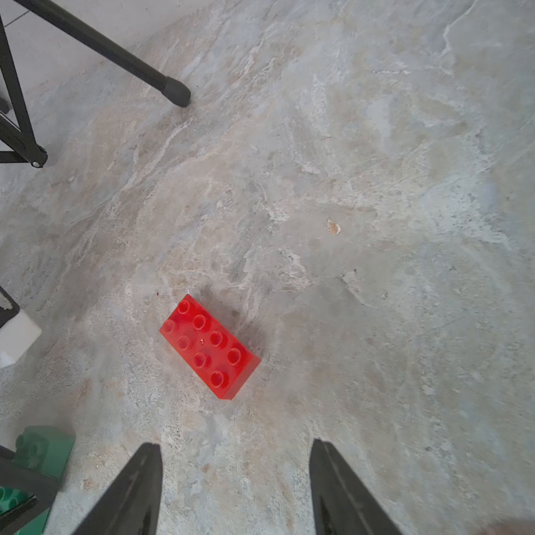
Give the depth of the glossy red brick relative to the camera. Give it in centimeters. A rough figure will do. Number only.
19
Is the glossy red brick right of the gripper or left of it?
left
